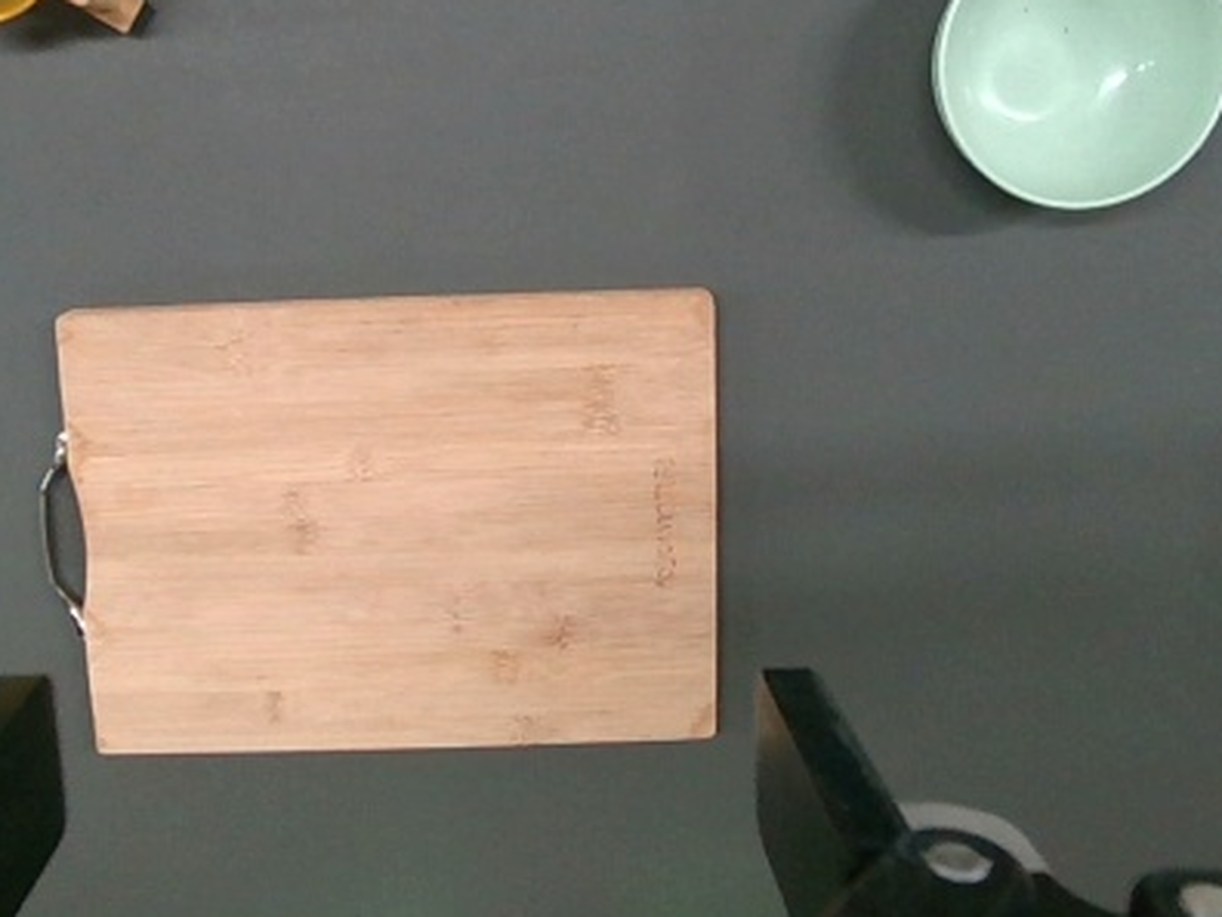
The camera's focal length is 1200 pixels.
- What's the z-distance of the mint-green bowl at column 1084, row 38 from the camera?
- 57.9 centimeters
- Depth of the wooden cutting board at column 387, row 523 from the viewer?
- 61.8 centimeters
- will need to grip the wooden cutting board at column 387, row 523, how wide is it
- 32.6 centimeters
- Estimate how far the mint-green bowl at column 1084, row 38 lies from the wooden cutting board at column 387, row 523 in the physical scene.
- 42.2 centimeters
